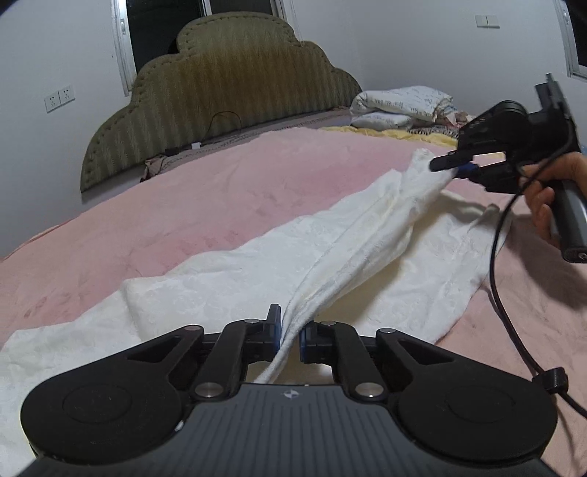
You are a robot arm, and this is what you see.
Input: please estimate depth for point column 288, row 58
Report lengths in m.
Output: 1.51
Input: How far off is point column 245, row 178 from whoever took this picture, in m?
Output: 0.47
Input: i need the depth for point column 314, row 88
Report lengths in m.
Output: 1.70
